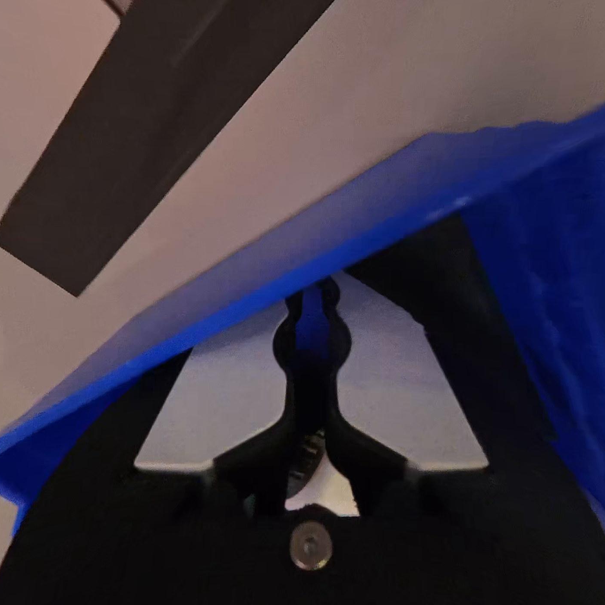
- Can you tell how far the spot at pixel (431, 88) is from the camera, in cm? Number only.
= 13
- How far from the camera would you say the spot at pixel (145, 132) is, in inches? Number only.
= 6
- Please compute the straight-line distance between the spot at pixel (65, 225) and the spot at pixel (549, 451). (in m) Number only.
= 0.21
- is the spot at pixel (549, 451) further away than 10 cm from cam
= no
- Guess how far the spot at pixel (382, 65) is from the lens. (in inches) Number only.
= 5
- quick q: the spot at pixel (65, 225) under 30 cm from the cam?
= yes
